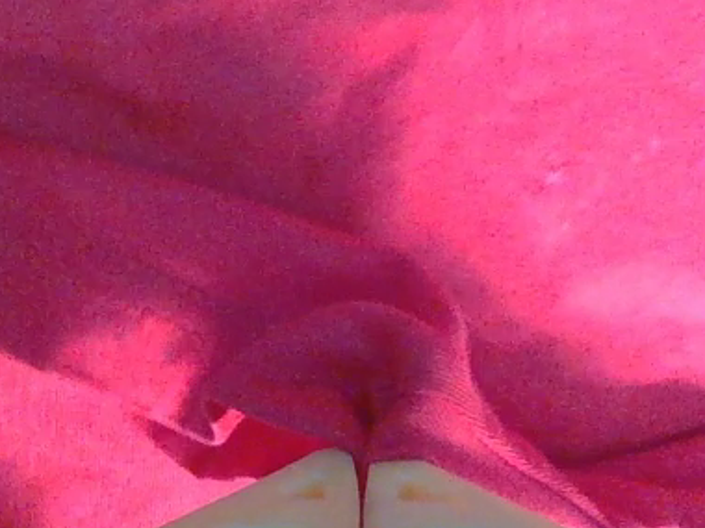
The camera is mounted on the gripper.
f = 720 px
Is it the surface at (461, 84) or the surface at (344, 519) that's closer to the camera?

the surface at (344, 519)

How far does the surface at (459, 25) lie from the point of view of this shot? Report lengths in centimeters. Round it.

14 cm

Please compare the surface at (661, 521) and the surface at (167, 302) and say which is nearer to the camera.

the surface at (167, 302)

What depth does the camera see the surface at (629, 362) at? Report lengths in centimeters. Round it.

17 cm

The surface at (459, 25) is how far from the surface at (661, 521)? Report lengths in centimeters. Round it.

12 cm

More than 6.7 cm between the camera and the surface at (130, 369)?

yes

